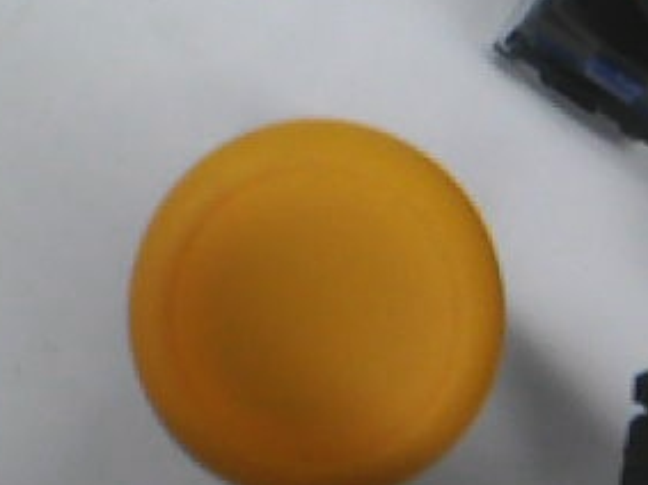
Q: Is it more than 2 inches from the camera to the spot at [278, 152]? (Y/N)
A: Y
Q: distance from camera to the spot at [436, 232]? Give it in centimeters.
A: Roughly 11.3 centimeters from the viewpoint.
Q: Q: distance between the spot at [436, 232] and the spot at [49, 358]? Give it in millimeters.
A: About 95 millimeters.
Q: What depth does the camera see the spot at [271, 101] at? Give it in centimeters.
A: Maybe 18.7 centimeters.
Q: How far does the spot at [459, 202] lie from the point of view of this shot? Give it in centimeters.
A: It's about 11.4 centimeters away.
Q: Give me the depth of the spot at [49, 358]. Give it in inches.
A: About 7.3 inches.
